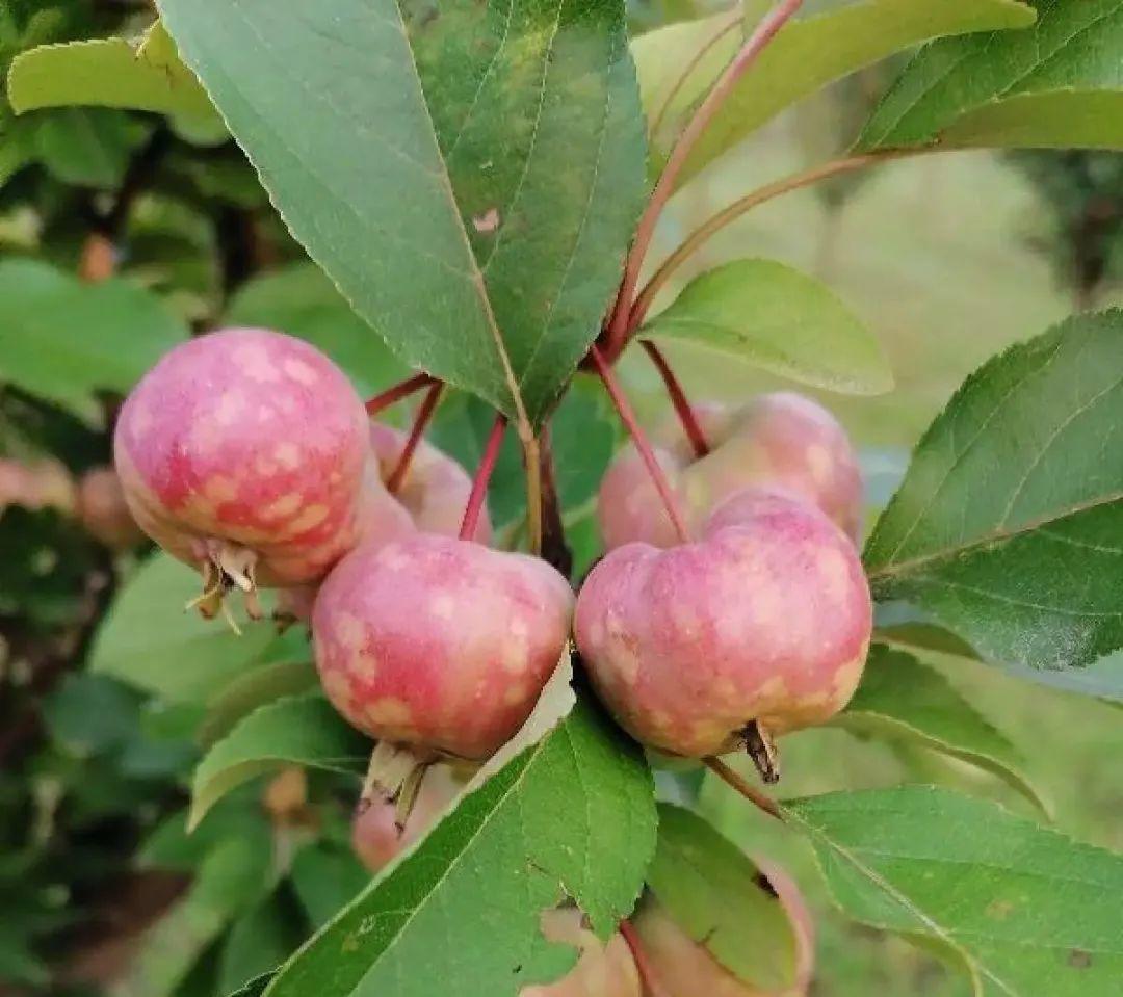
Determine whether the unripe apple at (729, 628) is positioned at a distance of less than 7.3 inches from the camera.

No

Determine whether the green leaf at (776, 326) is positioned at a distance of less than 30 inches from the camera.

Yes

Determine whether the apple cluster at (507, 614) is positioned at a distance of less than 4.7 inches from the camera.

No

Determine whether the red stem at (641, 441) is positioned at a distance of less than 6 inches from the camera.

No

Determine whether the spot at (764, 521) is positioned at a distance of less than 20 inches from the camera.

Yes

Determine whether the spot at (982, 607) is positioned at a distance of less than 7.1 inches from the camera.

No

